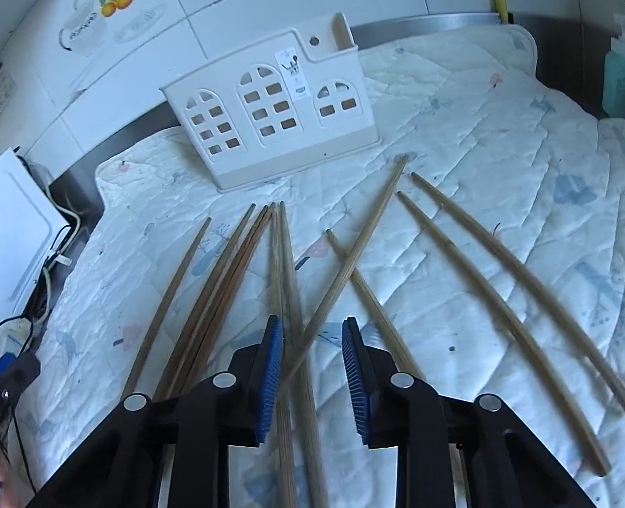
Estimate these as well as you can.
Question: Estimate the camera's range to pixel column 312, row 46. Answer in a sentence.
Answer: The depth is 25.9 cm.

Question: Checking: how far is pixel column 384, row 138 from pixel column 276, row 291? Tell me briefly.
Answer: approx 20.3 cm

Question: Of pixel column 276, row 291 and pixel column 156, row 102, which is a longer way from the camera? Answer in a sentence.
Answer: Pixel column 156, row 102 is more distant.

